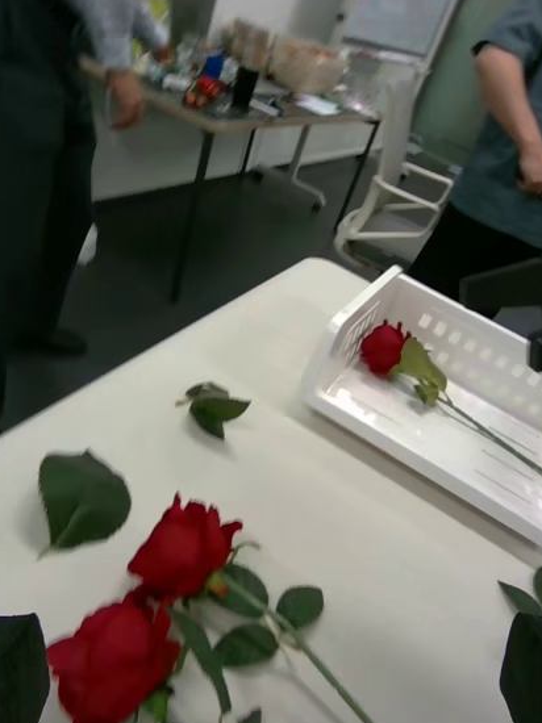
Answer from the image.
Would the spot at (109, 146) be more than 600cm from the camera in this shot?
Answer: No
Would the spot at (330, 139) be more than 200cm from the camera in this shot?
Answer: Yes
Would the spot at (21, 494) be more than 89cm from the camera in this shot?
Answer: No
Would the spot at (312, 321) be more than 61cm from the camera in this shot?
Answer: Yes
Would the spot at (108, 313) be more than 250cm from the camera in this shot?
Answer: No
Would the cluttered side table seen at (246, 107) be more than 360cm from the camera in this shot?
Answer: No
